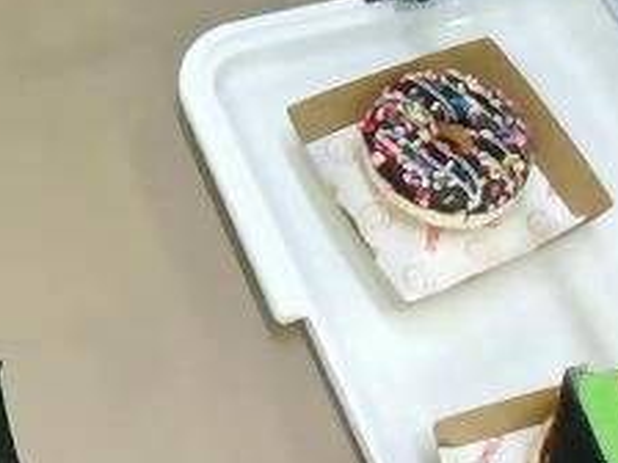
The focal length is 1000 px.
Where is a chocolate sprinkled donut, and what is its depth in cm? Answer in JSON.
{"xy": [448, 139], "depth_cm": 52.8}
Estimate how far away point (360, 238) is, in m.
0.51
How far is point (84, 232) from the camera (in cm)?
51.7
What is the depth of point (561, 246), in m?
0.54
